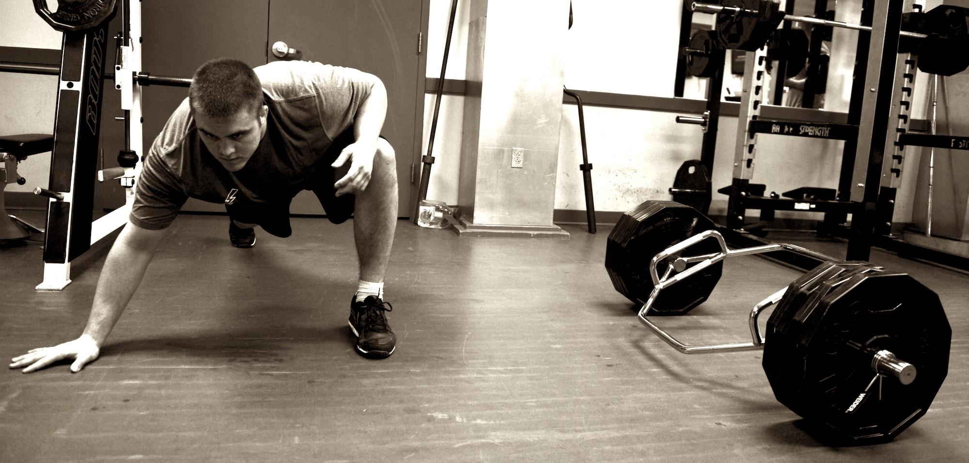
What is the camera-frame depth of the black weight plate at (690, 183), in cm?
416.8
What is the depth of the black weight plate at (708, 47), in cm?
408.2
